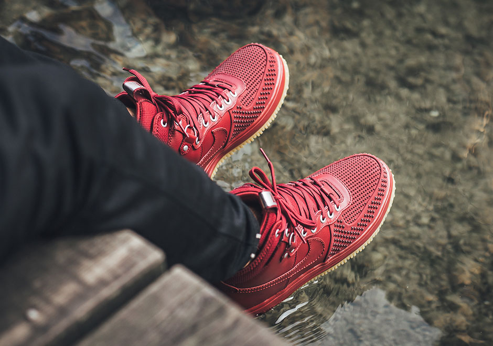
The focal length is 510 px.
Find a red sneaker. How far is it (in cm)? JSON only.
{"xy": [309, 226], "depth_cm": 62.3}
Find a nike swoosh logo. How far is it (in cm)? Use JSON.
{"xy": [296, 268], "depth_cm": 63.4}
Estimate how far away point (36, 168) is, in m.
0.379
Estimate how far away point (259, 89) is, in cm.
76.3
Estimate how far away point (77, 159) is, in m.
0.397
